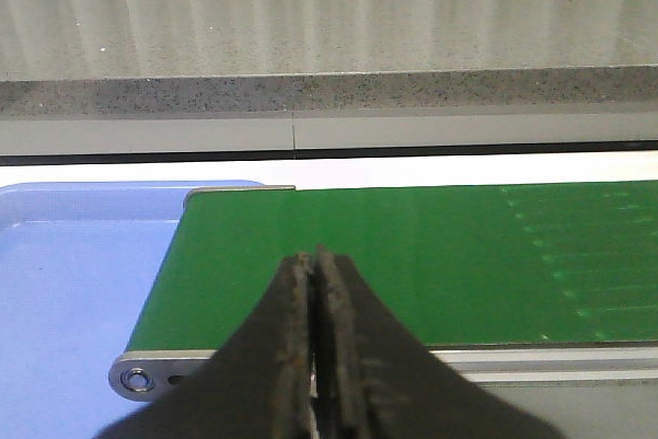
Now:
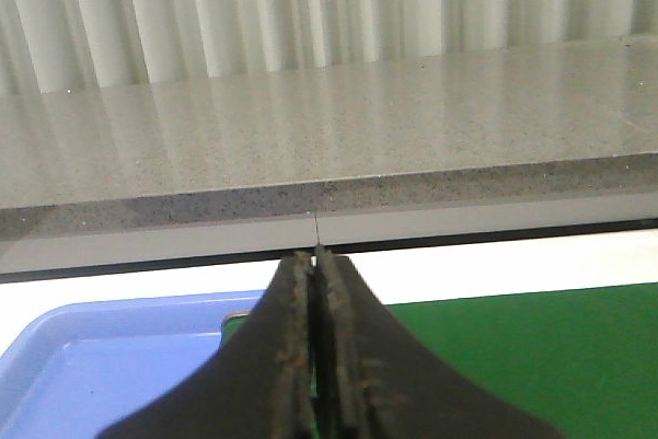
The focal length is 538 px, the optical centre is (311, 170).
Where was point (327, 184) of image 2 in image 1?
[308, 79]
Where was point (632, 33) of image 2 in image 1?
out of view
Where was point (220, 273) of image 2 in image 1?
[188, 169]
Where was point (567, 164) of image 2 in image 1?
[561, 73]
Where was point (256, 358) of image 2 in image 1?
on the gripper
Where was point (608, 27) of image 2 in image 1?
out of view
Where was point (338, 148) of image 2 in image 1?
[322, 48]
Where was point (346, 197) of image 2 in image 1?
[327, 95]
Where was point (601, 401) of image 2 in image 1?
[588, 278]
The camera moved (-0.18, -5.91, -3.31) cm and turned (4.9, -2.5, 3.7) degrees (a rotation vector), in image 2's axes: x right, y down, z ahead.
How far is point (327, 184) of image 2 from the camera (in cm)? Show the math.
Same point in image 1: (308, 79)
Lens distortion: small
Corrected for the turn = (308, 79) rotated by (-4.9, 2.5, -3.7) degrees = (327, 125)
Parallax in y = 125 - 184 = -59 px
Pixels from centre = 125 - 170 = -45 px
Depth = (focal length * move down - pixels from centre * move ahead) / parallax = (538 * (-5.91) - (-45) * (-3.31)) / (-59) = (-3179.58 - 148.95) / (-59) = -3328.53 / (-59) = 56.4 cm
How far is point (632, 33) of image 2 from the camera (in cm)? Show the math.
Same point in image 1: out of view, so can't triangulate
Depth ~ 103.3 cm
